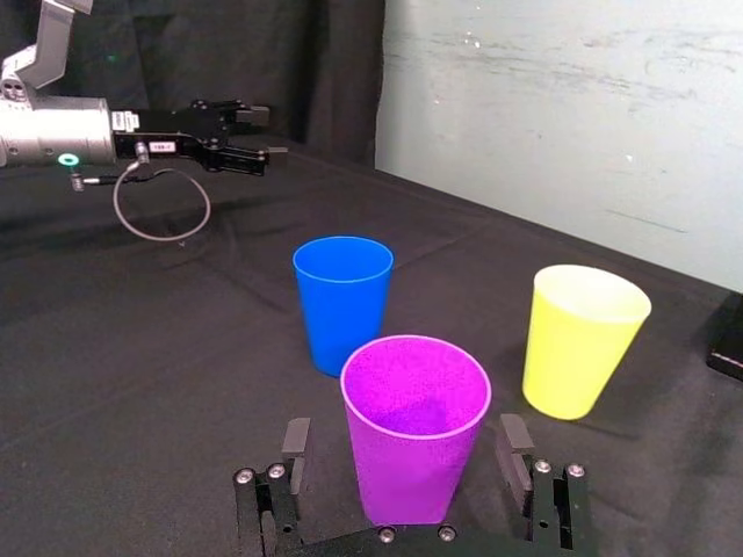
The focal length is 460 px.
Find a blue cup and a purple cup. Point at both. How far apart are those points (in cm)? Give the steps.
Blue cup: pixel (343, 299), depth ≈ 27.0 cm
Purple cup: pixel (415, 424), depth ≈ 24.6 cm
Difference in the image plane ≈ 7.8 cm
Depth difference = 27.0 − 24.6 = 2.4 cm
Total distance = √(difference in the image plane² + depth difference²) = √(7.8² + 2.4²) = 8.2 cm
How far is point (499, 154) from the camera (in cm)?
86.6
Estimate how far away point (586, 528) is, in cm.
13.5
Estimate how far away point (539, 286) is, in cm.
26.6
